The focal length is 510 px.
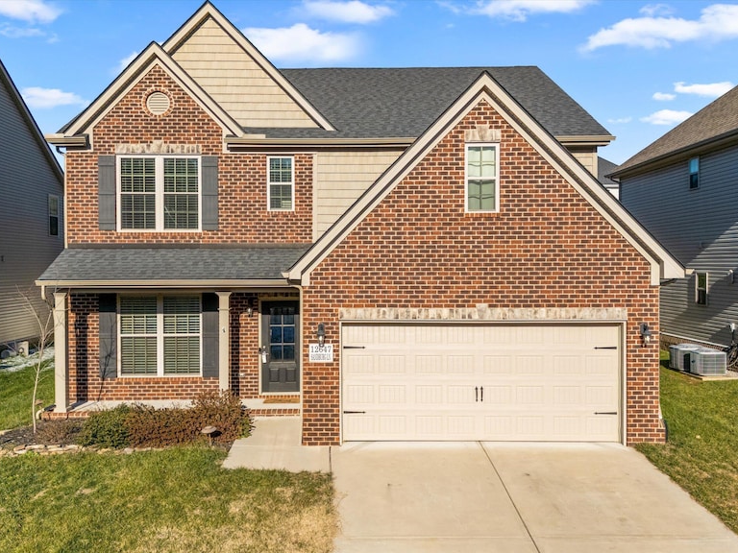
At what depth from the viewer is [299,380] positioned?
12.2m

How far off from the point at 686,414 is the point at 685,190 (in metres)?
11.0

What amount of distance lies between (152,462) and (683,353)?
1509cm

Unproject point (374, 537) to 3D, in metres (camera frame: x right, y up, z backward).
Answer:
(0.06, -3.32, -6.53)

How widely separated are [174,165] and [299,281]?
5.27 meters

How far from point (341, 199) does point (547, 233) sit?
17.3 feet

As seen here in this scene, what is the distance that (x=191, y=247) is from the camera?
12.4 m

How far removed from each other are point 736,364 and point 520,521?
13.1m

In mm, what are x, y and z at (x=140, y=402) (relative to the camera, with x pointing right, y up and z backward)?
(-5329, -2944, -11704)

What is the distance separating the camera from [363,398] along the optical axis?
9.73m

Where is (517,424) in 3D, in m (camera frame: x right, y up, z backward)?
(2.80, -2.81, -9.86)

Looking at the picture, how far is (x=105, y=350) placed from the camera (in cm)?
1176

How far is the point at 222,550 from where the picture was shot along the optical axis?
6.07 meters

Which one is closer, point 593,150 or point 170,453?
point 170,453

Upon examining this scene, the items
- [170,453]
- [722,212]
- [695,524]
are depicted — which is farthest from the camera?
[722,212]

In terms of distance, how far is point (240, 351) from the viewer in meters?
12.1

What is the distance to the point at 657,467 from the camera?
884 centimetres

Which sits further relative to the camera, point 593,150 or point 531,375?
point 593,150

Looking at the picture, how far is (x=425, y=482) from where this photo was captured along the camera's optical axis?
808 centimetres

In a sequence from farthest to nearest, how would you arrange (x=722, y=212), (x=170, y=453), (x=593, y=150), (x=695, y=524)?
(x=722, y=212) → (x=593, y=150) → (x=170, y=453) → (x=695, y=524)

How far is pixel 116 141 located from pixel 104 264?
10.0ft

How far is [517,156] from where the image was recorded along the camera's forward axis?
9.65m

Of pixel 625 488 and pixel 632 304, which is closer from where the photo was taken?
pixel 625 488
